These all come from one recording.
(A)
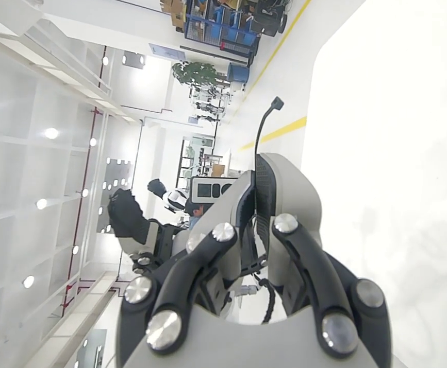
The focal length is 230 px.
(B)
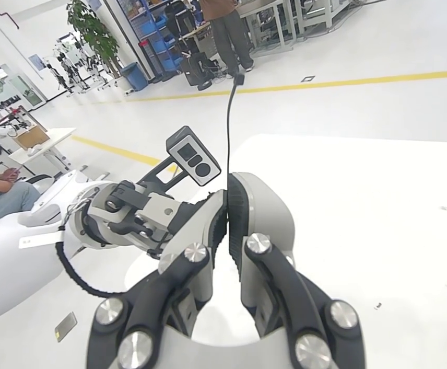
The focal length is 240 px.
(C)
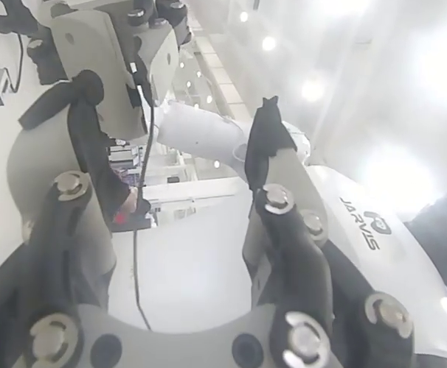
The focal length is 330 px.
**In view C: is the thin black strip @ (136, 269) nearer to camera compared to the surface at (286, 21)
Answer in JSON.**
{"estimate": true}

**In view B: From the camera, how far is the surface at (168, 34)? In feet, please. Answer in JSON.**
{"estimate_ft": 15.0}

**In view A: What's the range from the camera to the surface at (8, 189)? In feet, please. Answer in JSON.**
{"estimate_ft": 15.3}

